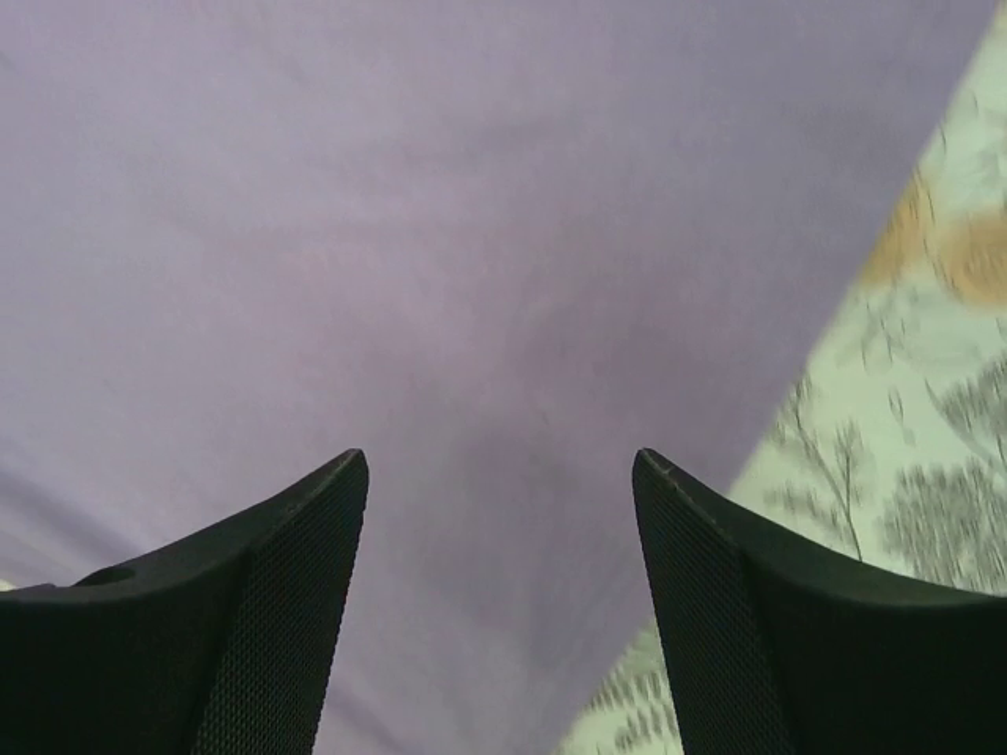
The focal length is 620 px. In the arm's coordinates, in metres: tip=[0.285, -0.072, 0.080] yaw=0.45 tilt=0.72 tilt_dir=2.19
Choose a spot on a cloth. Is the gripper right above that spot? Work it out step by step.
Cloth: pixel (497, 247)
Spot straight below the gripper: (530, 405)
Error right in the picture ≈ -0.011 m
Error up in the picture ≈ 0.054 m
Picture right, in the arm's axes = (cos(yaw), sin(yaw)) = (cos(0.45), sin(0.45)) = (0.900, 0.435)
Picture up, in the arm's axes = (-sin(yaw), cos(yaw)) = (-0.435, 0.900)
Move = error right * picture right + error up * picture up = -0.011 * (0.900, 0.435) + 0.054 * (-0.435, 0.900) = (-0.033, 0.044) m
Goal = tip + move = (0.285, -0.072) + (-0.033, 0.044) = (0.252, -0.028) m
Length of the move = sqrt((-0.033)^2 + 0.044^2) = 0.055 m
Lined up (within 0.02 m)? 0.055 >= 0.02, so no
